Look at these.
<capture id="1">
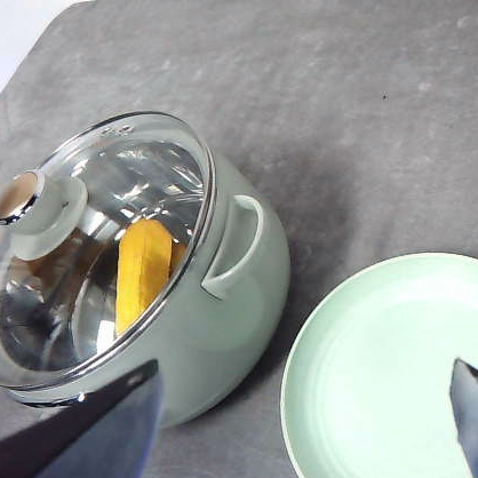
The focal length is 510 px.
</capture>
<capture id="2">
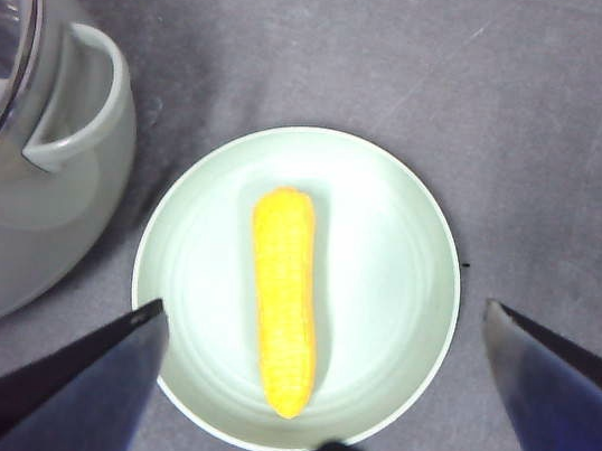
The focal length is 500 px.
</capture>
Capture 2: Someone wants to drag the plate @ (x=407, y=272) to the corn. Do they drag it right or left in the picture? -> left
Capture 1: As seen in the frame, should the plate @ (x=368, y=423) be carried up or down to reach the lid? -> up
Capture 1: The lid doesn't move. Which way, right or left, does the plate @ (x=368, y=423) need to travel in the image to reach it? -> left
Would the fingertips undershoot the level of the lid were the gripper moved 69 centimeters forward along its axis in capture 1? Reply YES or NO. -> NO
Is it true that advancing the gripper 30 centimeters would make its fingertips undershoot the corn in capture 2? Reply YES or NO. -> NO
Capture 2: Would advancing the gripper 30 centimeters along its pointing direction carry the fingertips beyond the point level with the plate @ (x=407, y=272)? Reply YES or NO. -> YES
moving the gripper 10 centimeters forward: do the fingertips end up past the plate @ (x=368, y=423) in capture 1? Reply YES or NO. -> NO
